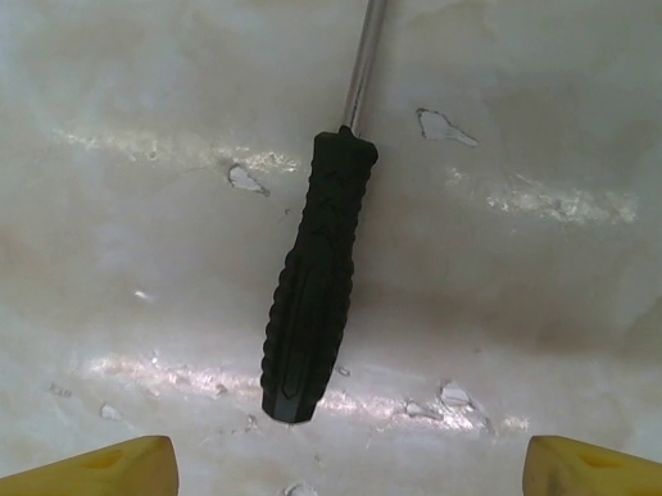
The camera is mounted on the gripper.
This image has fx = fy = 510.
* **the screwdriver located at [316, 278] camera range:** 12.4 centimetres.
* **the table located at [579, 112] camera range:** 12.4 centimetres.
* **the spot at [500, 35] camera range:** 12.4 centimetres.
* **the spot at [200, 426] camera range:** 14.8 centimetres.
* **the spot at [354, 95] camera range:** 12.9 centimetres.
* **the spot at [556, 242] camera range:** 12.9 centimetres.
